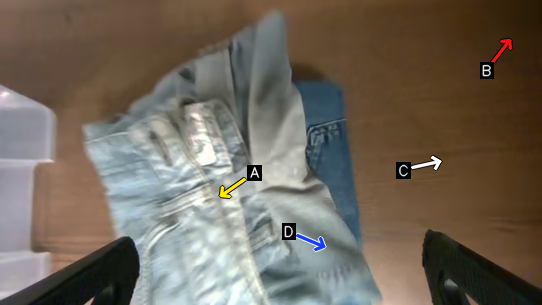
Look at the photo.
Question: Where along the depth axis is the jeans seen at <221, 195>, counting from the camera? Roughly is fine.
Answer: In this image, the depth of the jeans seen at <221, 195> is roughly 22 cm.

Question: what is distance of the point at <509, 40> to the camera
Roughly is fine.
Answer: In camera coordinates, the point at <509, 40> has a depth of 32 cm.

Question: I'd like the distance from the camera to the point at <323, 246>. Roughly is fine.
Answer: Measured from the camera, the point at <323, 246> is 20 cm away.

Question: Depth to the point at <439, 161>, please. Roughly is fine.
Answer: Along the camera's viewing axis, the point at <439, 161> is 30 cm out.

